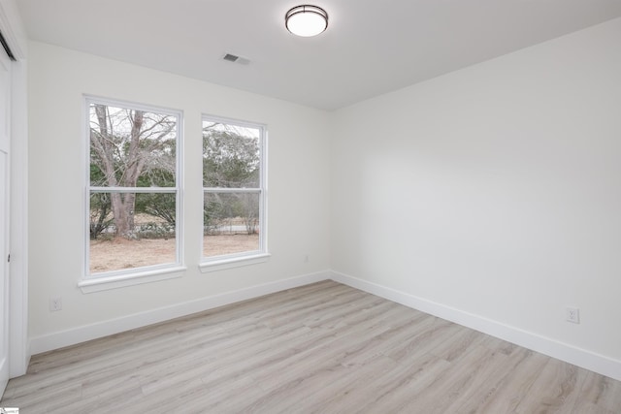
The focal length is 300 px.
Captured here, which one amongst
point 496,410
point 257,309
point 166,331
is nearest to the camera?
point 496,410

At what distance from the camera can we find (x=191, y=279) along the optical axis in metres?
3.40

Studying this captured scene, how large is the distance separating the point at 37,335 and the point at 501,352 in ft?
13.0

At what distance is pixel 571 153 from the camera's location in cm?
244

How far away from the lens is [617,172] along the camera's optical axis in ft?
7.32

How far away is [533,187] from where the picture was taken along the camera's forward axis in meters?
2.64

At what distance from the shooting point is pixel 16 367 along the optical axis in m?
2.19

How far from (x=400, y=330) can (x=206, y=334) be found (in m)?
1.91

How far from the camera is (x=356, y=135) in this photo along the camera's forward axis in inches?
169

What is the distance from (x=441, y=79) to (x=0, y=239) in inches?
158

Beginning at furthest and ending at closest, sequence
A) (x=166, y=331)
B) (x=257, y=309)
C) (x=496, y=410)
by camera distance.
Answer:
(x=257, y=309), (x=166, y=331), (x=496, y=410)

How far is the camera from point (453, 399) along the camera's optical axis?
2.01 m

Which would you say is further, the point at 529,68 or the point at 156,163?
the point at 156,163

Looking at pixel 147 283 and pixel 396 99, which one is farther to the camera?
pixel 396 99

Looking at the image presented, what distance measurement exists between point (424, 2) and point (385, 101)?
1859mm

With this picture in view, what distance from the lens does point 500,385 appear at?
2.16 m

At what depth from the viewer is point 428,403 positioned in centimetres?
197

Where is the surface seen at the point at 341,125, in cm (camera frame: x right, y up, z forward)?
(46, 123, 453)

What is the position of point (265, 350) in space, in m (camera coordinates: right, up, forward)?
(-0.39, -1.25, 2.62)

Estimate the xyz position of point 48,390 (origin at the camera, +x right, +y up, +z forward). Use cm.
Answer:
(-181, -126, 206)

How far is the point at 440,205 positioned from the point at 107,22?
3443 millimetres

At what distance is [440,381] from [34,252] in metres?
3.42
